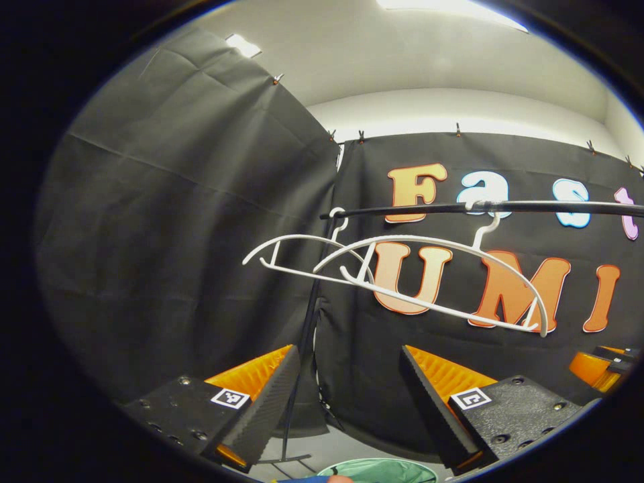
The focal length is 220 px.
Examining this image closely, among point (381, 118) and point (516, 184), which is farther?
point (381, 118)

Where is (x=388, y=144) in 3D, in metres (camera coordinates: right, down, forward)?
(0.328, -0.582, 0.980)

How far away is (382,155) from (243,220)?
0.758 m

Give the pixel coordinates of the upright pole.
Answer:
(304, 349)

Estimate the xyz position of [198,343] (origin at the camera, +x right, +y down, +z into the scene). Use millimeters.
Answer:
(-410, 361, 530)

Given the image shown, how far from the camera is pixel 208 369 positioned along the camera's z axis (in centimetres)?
53.6

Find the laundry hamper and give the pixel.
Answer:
[387, 467]

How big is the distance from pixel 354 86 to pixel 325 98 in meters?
0.412

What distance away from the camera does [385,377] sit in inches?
26.30

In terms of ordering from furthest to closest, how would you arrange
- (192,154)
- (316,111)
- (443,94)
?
(316,111) → (443,94) → (192,154)

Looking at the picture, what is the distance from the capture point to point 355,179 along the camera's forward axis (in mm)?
1042

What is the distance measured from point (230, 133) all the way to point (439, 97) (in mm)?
1927

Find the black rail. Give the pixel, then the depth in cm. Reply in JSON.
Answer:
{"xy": [502, 208], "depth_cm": 20.8}

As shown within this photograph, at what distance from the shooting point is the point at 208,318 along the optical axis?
57.7cm

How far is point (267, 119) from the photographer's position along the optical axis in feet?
2.298

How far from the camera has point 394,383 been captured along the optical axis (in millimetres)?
633

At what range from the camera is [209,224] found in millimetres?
584

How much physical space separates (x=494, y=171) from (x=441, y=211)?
62.8 cm

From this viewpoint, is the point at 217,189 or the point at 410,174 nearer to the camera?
the point at 217,189

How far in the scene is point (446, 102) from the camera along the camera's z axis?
1.285m
